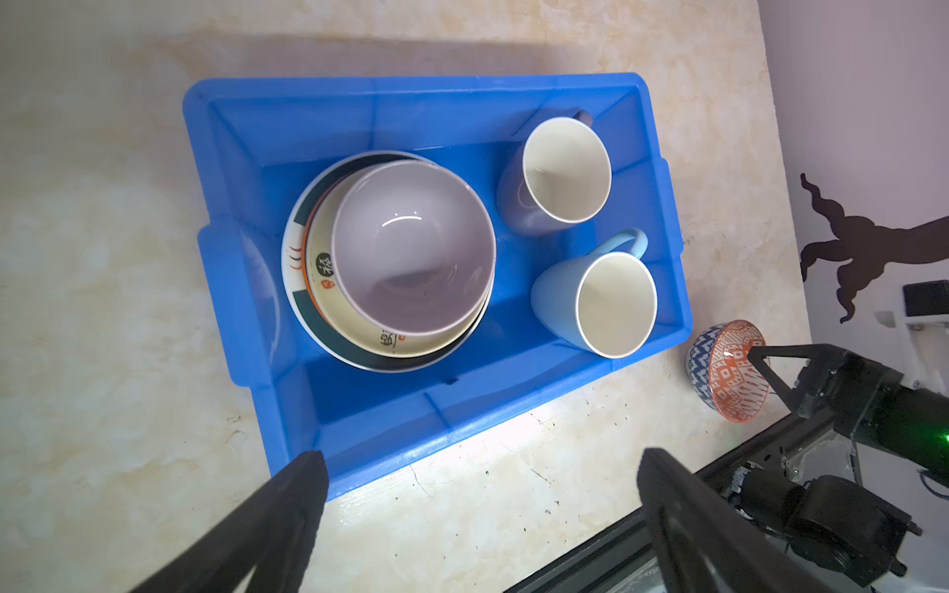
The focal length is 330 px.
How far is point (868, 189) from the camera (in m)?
0.534
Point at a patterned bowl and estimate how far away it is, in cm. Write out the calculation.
Position in the image: (729, 384)
Opposite edges: (718, 325), (742, 422)
Span in pixels = sqrt((742 - 718)^2 + (422 - 325)^2) = 100 px
Physical span ≈ 12.1 cm
Distance from the camera = focal length * physical span / span in pixels = 330 * 12.1 / 100 = 39.9 cm
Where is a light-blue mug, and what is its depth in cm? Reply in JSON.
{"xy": [594, 299], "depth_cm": 32.7}
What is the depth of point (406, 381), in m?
0.318
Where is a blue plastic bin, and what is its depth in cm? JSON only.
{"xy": [272, 130], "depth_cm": 23.5}
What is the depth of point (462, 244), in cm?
26.8
